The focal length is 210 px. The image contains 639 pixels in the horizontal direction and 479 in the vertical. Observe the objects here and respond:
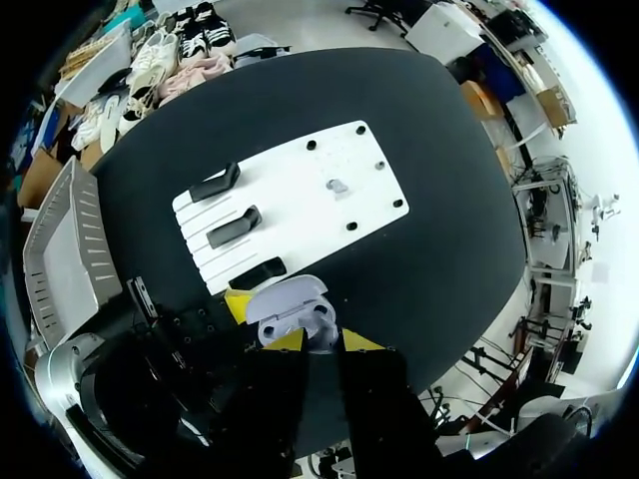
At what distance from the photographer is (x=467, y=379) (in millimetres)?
1401

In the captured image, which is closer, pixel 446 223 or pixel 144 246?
pixel 144 246

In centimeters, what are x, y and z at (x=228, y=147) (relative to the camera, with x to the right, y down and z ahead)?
(-13.0, -14.1, 24.1)

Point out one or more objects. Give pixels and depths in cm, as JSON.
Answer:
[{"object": "case", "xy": [291, 308], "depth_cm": 11.0}]

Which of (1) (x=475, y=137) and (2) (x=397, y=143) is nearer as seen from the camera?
(2) (x=397, y=143)

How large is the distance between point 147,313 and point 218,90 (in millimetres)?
327

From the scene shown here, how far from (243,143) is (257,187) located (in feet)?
0.237

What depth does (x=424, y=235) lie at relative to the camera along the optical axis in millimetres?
310

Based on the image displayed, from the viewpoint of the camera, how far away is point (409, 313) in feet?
1.021

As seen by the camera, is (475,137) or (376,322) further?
(475,137)

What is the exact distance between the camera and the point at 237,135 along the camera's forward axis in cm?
24.2

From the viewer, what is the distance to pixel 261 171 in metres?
0.245

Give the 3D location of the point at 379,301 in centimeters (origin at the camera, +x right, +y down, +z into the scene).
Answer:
(8.2, 7.6, 29.7)

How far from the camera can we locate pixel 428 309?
321 mm

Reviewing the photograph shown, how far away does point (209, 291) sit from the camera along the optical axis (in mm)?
242

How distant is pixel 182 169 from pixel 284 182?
0.150 meters

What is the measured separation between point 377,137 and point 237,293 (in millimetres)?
297

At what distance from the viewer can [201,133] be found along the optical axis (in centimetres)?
23.0
